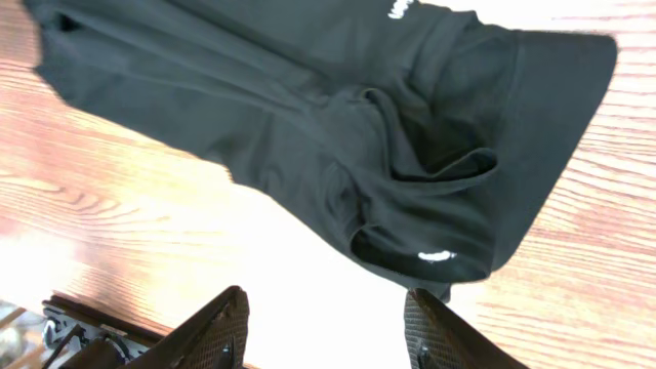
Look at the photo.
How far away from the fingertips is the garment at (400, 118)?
21.6 centimetres
